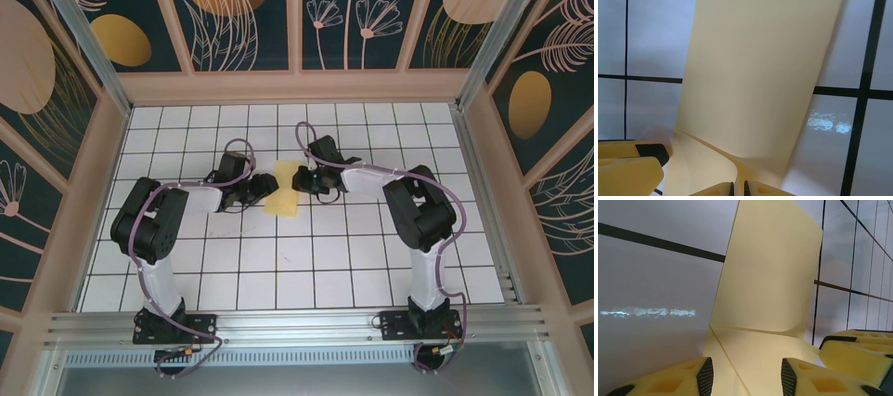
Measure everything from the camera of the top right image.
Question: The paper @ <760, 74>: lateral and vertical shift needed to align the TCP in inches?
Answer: Right 0.5 inches, up 1.8 inches.

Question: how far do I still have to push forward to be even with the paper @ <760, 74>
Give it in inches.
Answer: ~1.7 inches.

